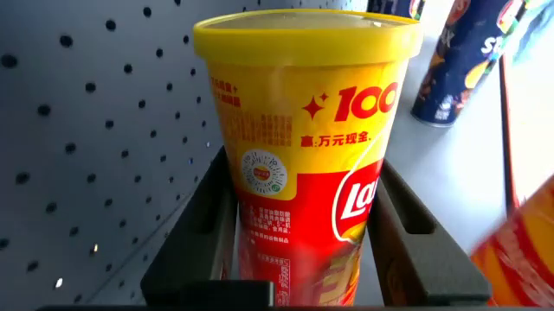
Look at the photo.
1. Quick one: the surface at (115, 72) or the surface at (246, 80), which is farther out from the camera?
The surface at (115, 72)
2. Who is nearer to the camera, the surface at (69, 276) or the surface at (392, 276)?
The surface at (392, 276)
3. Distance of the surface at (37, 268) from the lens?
18.3 centimetres
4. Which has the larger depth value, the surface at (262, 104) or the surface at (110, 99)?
The surface at (110, 99)
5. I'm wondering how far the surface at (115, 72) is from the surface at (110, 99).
2.0 centimetres
